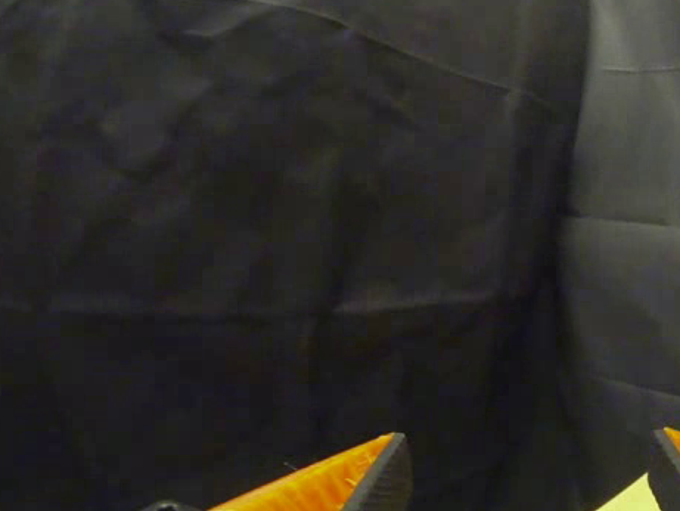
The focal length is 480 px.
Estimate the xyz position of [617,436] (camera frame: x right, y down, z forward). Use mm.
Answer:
(502, 430, 746)

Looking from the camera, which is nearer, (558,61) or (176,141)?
(176,141)

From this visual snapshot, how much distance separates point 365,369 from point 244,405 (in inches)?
6.45

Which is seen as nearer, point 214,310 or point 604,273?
point 214,310

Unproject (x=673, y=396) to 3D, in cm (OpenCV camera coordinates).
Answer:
(56.0, 31.3, 64.7)

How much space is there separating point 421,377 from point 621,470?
21.04 inches

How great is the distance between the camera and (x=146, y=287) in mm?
430

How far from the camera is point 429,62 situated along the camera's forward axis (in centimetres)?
59.2

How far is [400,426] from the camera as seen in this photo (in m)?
0.597

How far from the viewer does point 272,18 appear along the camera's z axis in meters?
0.461

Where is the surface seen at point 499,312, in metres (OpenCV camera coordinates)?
(0.247, 0.105, 0.705)

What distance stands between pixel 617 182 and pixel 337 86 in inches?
24.27

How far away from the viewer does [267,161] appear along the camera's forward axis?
48.5cm

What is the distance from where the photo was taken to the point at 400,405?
59.8cm

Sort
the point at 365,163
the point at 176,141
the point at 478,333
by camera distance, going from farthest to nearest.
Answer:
the point at 478,333
the point at 365,163
the point at 176,141

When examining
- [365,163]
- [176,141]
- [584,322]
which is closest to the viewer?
[176,141]

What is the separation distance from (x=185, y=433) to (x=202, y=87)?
0.386 metres

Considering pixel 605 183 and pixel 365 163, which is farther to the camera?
pixel 605 183

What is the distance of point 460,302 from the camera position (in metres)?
0.655

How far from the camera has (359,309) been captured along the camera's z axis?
55.8cm

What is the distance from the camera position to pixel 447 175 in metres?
0.626

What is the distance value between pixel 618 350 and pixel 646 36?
76.0cm

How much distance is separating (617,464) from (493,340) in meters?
0.443
